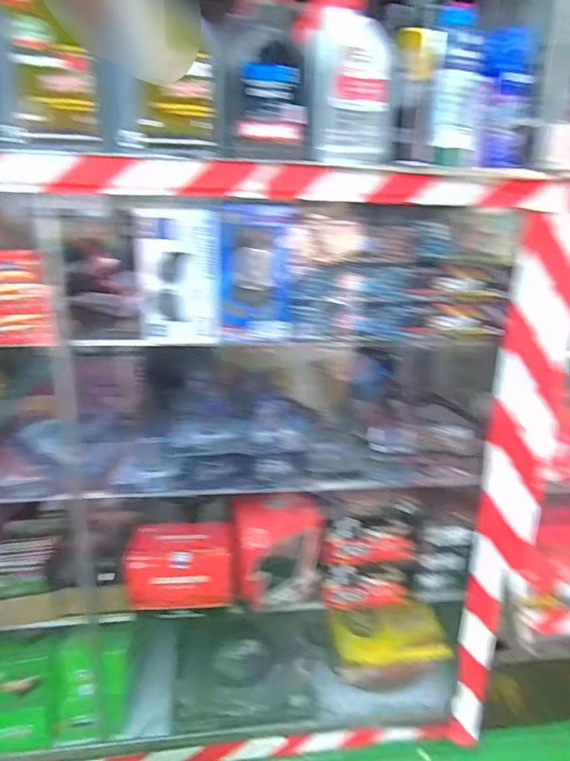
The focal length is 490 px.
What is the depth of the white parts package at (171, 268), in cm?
66.4
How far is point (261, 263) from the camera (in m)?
0.673
